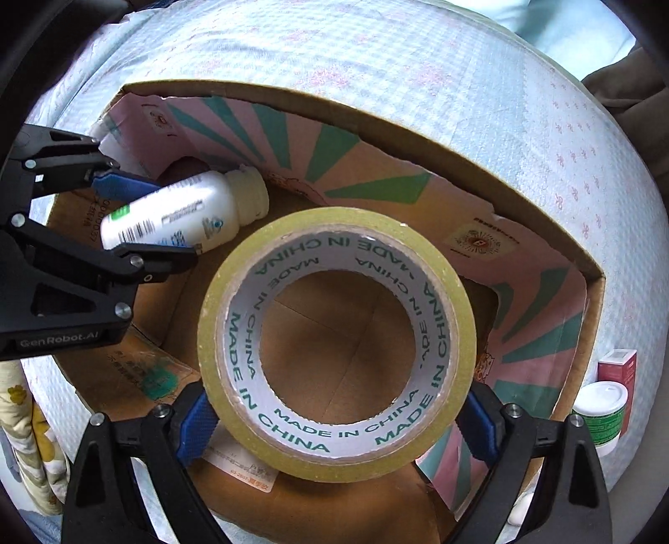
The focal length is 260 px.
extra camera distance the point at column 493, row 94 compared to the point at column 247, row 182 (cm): 3.9
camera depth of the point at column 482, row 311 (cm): 15.8
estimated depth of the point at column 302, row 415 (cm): 16.1
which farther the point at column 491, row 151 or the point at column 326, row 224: point at column 491, row 151
